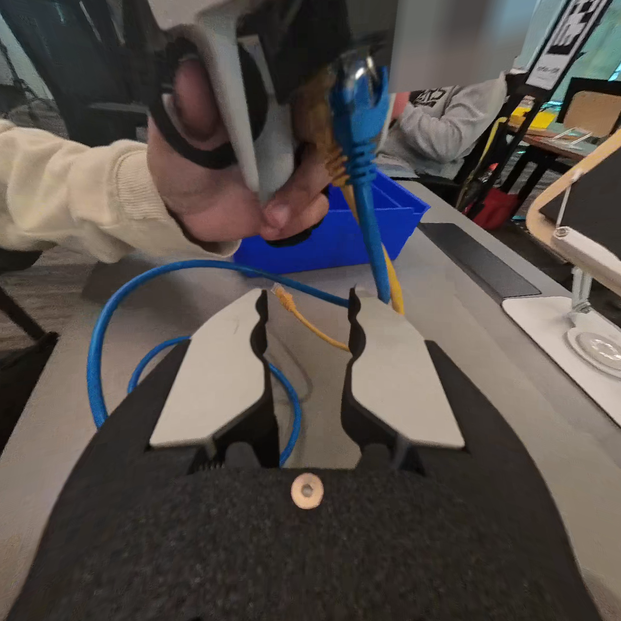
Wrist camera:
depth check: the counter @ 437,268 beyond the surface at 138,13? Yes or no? yes
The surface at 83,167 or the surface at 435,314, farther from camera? the surface at 435,314
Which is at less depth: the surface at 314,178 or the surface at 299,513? the surface at 299,513
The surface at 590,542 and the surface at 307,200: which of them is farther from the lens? the surface at 590,542
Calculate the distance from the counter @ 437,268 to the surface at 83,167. 487 mm
